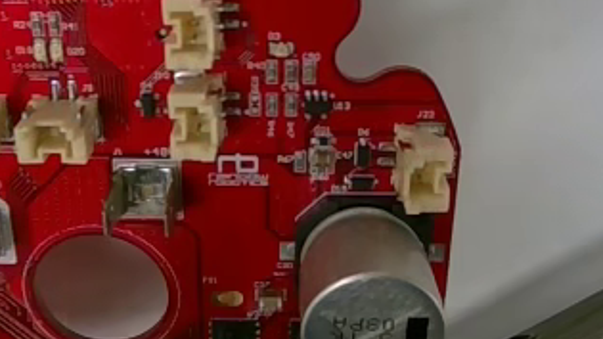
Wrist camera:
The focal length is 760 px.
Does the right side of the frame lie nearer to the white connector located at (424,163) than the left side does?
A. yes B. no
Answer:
A
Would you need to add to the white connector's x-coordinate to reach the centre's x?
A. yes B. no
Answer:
B
